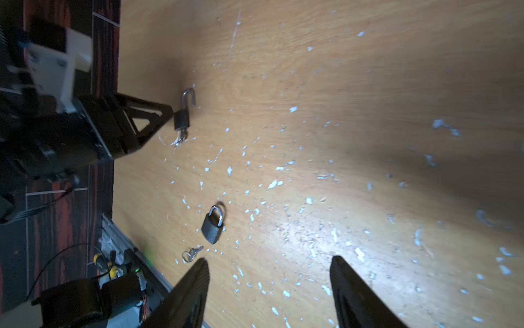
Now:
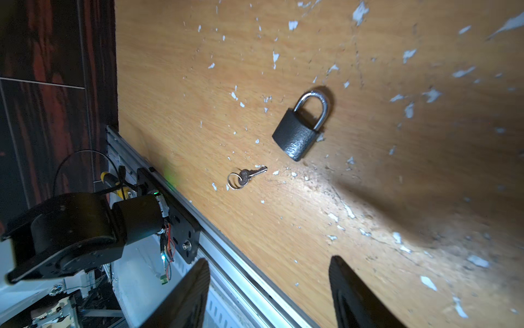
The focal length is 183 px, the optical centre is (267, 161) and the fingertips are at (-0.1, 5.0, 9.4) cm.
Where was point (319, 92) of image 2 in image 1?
[219, 205]
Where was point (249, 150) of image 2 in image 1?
[194, 235]
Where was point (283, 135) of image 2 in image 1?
[206, 229]
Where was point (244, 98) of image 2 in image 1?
[189, 203]
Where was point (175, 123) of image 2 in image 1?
[151, 215]
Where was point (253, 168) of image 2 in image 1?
[196, 247]
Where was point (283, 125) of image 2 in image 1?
[205, 223]
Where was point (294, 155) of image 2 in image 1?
[212, 241]
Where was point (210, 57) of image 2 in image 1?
[171, 177]
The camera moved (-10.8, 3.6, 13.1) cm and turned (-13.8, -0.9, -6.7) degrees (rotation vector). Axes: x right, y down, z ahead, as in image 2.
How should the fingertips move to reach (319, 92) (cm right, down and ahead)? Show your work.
In image 1: (219, 205)
Lens distortion: small
With the camera's turn undone = (219, 205) rotated by (13.8, 0.9, 6.7) degrees = (221, 155)
Disparity in x = 221 - 319 = -98 px
Pixels from centre = 221 - 267 = -46 px
Depth = (focal length * move right - pixels from centre * move ahead) / disparity = (183 * (-10.8) - (-46) * 13.1) / (-98) = (-1976.4 - (-602.6)) / (-98) = -1373.8 / (-98) = 14.0 cm
Right of the camera ≈ 4.0 cm
Down from the camera ≈ -5.0 cm
Offset = (right, down, depth) - fingertips = (4.0, -5.0, 14.0) - (-0.1, 5.0, 9.4) = (4.1, -10.0, 4.6) cm
Would closing now pinch that exact spot? no
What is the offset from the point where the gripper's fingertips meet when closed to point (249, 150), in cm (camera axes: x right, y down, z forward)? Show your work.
In image 1: (194, 235)
Lens distortion: small
With the camera's turn undone = (194, 235) rotated by (13.8, 0.9, 6.7) degrees = (196, 179)
Disparity in x = 196 - 249 = -53 px
Pixels from centre = 196 - 267 = -71 px
Depth = (focal length * move right - pixels from centre * move ahead) / disparity = (183 * (-10.8) - (-71) * 13.1) / (-53) = (-1976.4 - (-930.1)) / (-53) = -1046.3 / (-53) = 19.7 cm
Right of the camera = (x - centre x) * depth / focal length = (249 - 267) * 19.7 / 183 = -1.9 cm
Down from the camera = (y - centre y) * depth / focal length = (150 - 161) * 19.7 / 183 = -1.2 cm
Offset = (right, down, depth) - fingertips = (-1.9, -1.2, 19.7) - (-0.1, 5.0, 9.4) = (-1.8, -6.2, 10.3) cm
Would closing now pinch that exact spot? no
